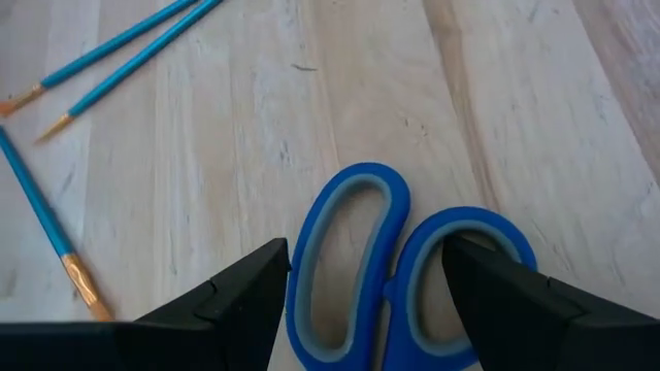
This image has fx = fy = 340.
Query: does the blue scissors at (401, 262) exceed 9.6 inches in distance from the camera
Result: no
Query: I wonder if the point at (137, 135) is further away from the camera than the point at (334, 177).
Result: yes
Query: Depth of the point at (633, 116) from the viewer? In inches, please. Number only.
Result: 3.8
